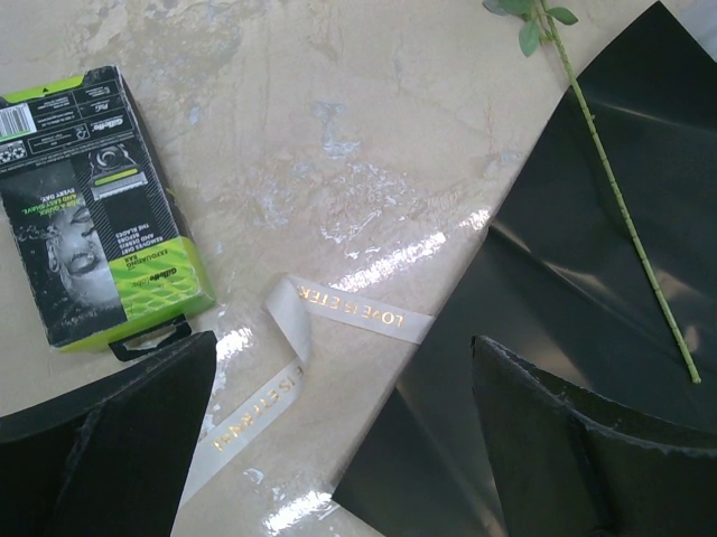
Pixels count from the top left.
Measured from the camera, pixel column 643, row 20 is 38.4 cm away.
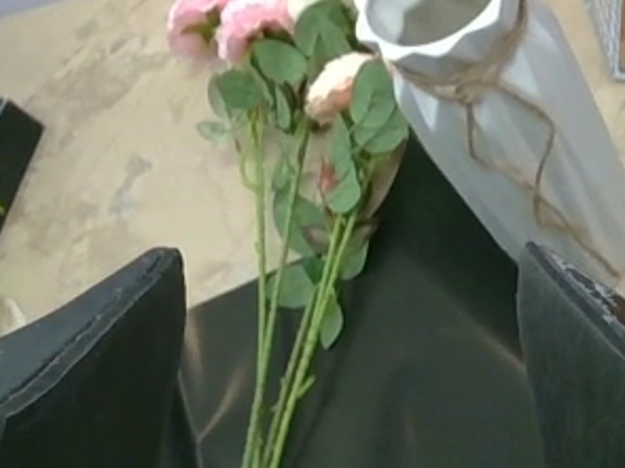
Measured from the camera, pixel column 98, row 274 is 70.0 cm away.
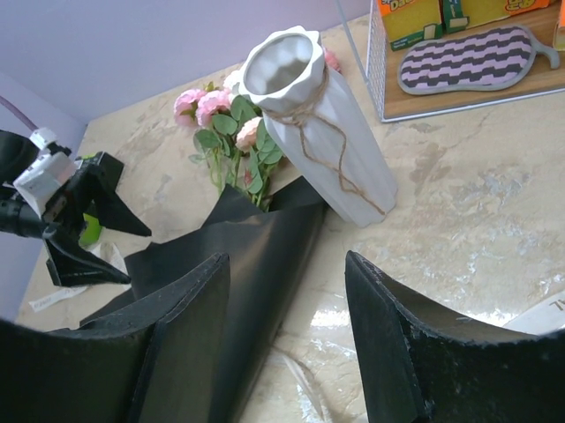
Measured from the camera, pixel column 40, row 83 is 80.2 cm away.
